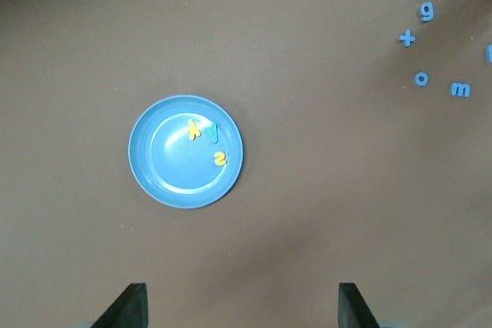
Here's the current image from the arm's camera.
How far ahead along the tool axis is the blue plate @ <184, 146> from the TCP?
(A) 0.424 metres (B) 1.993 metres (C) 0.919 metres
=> A
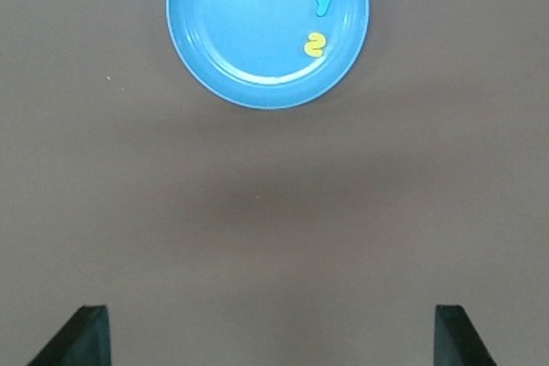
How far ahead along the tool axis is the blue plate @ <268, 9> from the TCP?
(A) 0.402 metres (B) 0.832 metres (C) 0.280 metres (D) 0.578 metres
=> A
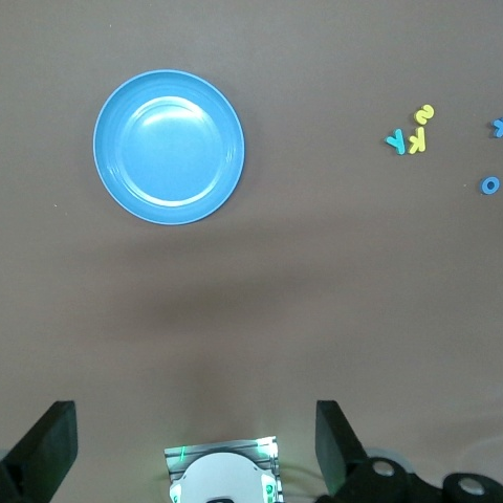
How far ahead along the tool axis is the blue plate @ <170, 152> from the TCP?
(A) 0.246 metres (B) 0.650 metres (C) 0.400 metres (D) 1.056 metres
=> C
